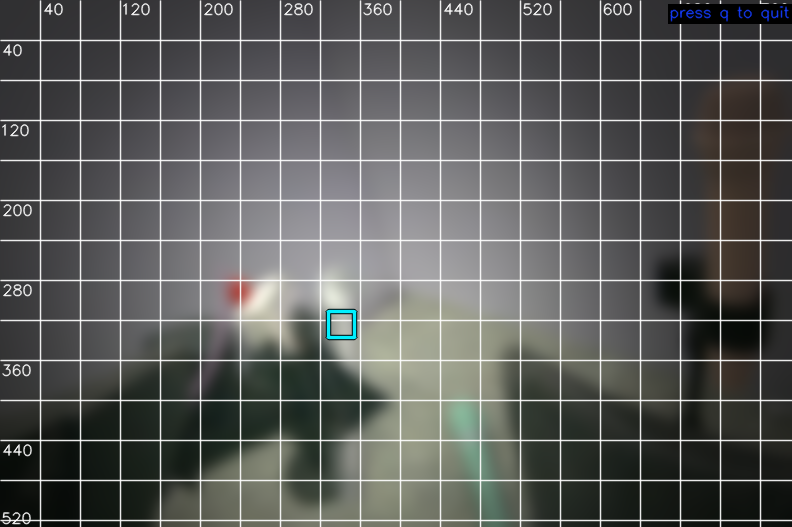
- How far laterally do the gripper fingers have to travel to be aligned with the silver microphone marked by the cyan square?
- Left by 1.8 cm.
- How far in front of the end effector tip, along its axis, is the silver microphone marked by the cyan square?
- 23.4 cm.
